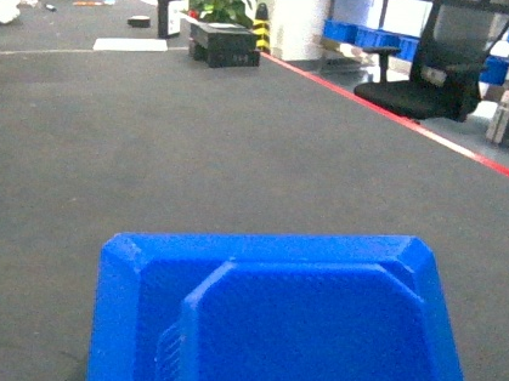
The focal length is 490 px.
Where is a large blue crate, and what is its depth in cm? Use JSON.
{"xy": [271, 369], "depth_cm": 6.1}
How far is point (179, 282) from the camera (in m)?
0.067
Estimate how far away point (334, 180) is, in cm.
69.6
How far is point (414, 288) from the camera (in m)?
0.065
